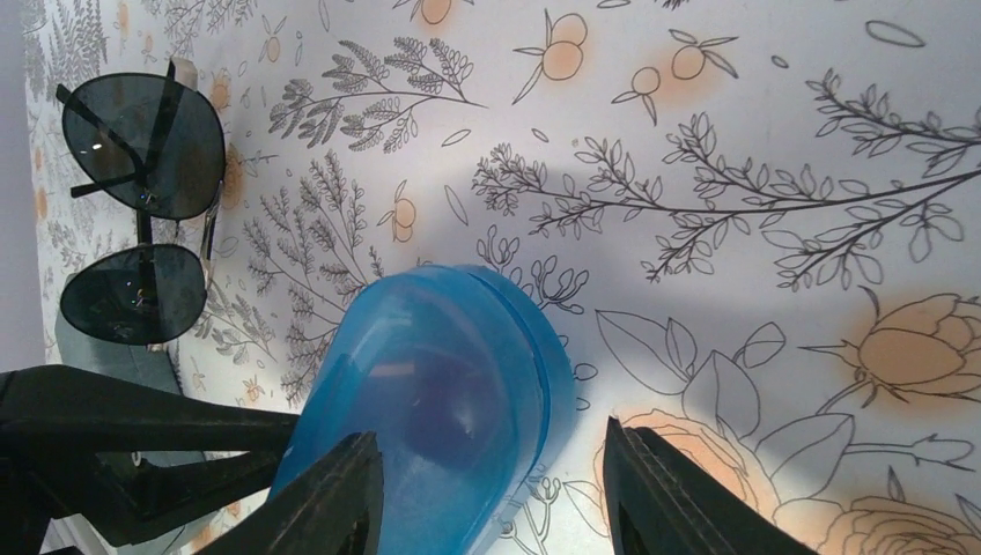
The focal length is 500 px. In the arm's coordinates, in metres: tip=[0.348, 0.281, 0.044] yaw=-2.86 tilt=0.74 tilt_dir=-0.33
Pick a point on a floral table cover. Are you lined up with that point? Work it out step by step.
Floral table cover: at (696, 161)
Where the gripper would land if it went straight down: (587, 414)
Gap right in the image ≈ 0.026 m
Gap up in the image ≈ 0.058 m
Image right, in the arm's axes = (cos(yaw), sin(yaw)) = (cos(-2.86), sin(-2.86)) = (-0.961, -0.278)
Image up, in the arm's axes = (-sin(yaw), cos(yaw)) = (0.278, -0.961)
Move = gap right × image right + gap up × image up = 0.026 × (-0.961, -0.278) + 0.058 × (0.278, -0.961) = (-0.009, -0.063) m
Goal = tip + move = (0.348, 0.281) + (-0.009, -0.063) = (0.339, 0.218) m
Distance to move = √((-0.009)² + (-0.063)²) = 0.064 m
Lined up (within 0.02 m)? 0.064 ≥ 0.02, so no
